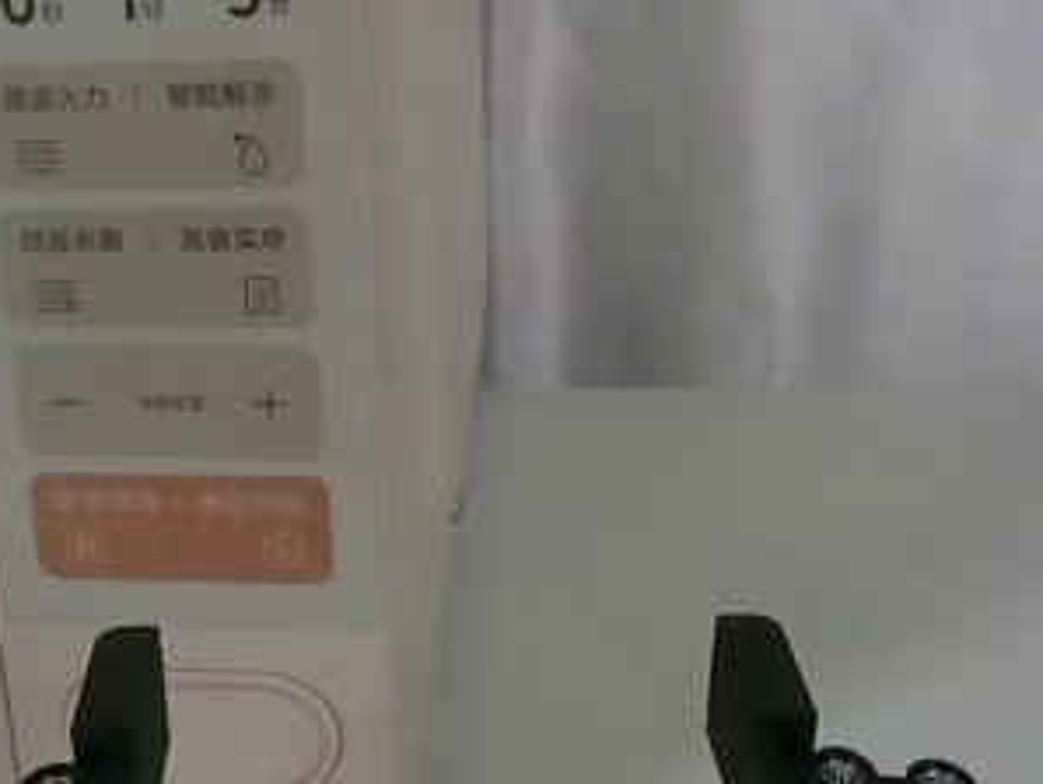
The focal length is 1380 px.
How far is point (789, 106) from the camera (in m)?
0.566
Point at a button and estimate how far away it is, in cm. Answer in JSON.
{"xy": [89, 404], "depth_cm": 25.6}
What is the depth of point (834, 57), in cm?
55.8
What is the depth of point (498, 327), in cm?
60.8
